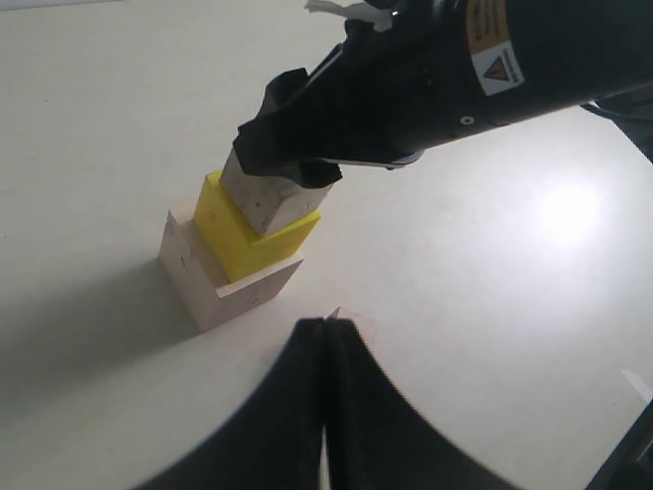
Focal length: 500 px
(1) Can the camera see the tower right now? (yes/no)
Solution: yes
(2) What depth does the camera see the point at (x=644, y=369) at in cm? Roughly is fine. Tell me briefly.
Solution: Its depth is about 59 cm.
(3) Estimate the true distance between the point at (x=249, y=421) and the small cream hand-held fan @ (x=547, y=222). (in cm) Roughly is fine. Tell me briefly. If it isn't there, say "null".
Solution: null
